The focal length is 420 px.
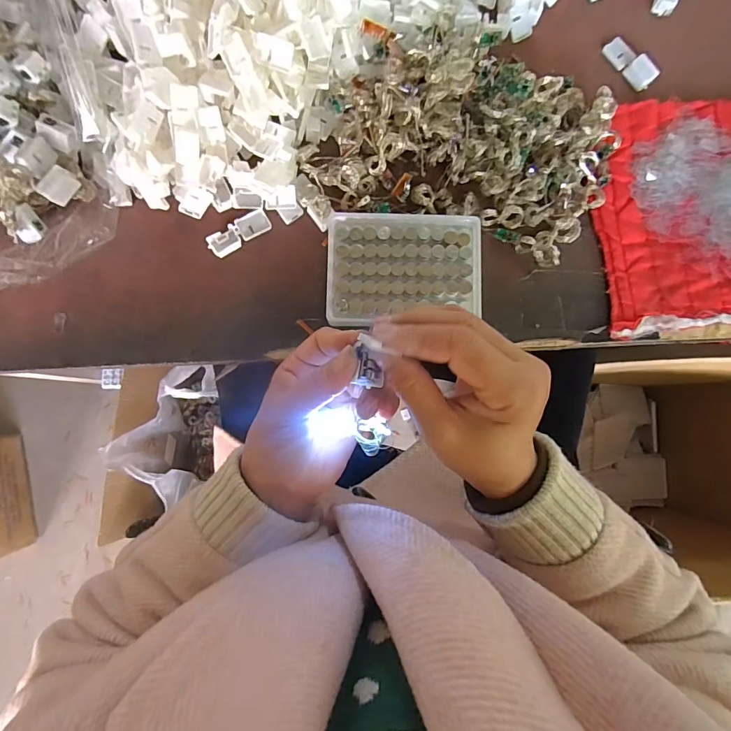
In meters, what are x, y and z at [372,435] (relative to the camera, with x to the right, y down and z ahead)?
(0.005, 0.045, 0.267)

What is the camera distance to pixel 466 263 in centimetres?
35.6

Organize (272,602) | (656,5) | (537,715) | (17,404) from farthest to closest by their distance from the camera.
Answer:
1. (17,404)
2. (656,5)
3. (272,602)
4. (537,715)

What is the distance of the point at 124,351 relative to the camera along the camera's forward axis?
14.44 inches

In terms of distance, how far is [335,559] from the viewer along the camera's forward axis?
0.854 ft

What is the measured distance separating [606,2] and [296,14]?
1.038 ft

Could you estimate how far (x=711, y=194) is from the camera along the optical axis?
38.4cm

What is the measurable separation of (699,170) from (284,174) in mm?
380

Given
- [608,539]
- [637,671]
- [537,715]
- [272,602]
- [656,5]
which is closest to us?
[537,715]

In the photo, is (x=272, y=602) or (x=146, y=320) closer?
(x=272, y=602)

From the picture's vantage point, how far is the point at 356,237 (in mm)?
354

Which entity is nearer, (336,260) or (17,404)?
(336,260)

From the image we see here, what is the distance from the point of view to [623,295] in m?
0.374

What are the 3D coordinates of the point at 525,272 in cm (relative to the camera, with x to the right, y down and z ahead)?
(14.6, -8.4, 38.0)

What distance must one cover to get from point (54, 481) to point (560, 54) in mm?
1283

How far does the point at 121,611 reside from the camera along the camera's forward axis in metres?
0.283

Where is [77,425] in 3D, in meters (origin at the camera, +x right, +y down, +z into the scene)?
(-0.708, 0.149, 1.025)

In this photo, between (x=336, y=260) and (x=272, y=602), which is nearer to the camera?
(x=272, y=602)

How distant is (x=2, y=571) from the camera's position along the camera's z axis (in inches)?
39.55

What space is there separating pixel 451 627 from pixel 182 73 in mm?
427

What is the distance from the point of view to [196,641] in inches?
8.28

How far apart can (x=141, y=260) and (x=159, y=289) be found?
30 mm

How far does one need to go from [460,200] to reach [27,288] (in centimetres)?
39.0
